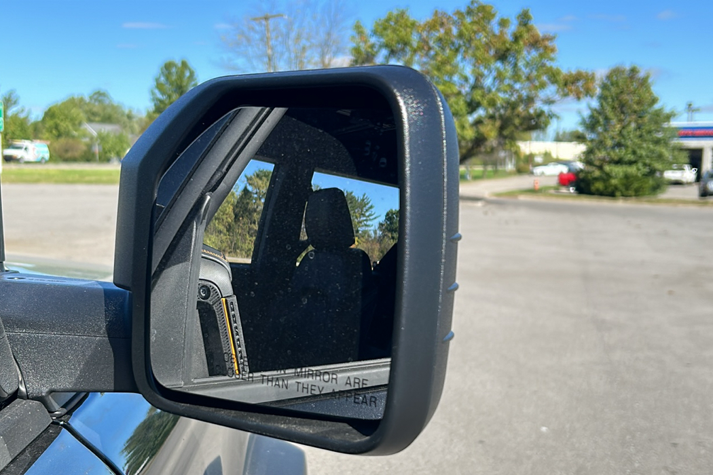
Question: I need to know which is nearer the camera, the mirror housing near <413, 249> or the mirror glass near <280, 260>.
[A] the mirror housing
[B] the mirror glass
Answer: [A]

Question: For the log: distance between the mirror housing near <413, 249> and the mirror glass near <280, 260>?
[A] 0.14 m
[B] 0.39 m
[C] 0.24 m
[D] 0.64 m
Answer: [A]

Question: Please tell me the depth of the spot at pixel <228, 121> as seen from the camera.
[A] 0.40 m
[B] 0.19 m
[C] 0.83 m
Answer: [C]

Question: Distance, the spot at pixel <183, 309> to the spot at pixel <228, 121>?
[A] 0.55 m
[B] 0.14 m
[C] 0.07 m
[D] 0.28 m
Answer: [B]

